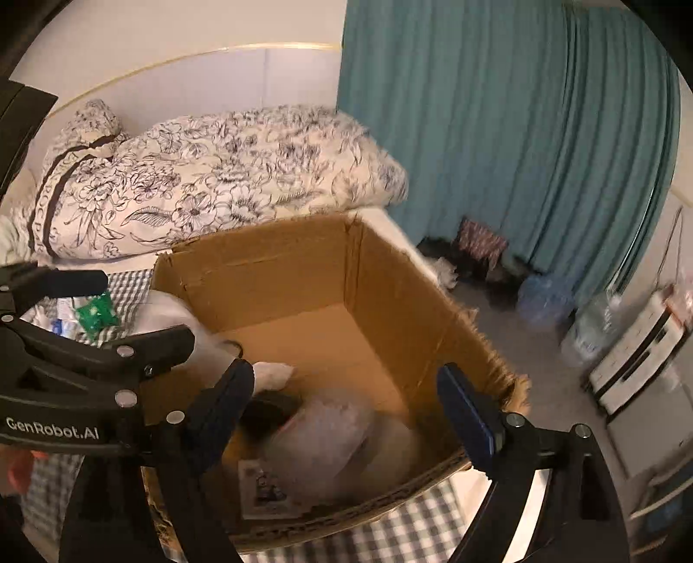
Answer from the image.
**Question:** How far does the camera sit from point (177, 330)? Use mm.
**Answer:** 103 mm.

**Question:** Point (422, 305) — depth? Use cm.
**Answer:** 22.3 cm.

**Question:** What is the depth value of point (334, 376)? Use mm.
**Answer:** 306 mm.

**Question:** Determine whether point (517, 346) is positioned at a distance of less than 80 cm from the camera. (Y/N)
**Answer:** N.

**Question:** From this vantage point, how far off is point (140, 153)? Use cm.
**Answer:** 47.9 cm.

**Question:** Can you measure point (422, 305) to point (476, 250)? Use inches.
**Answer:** 63.8 in.

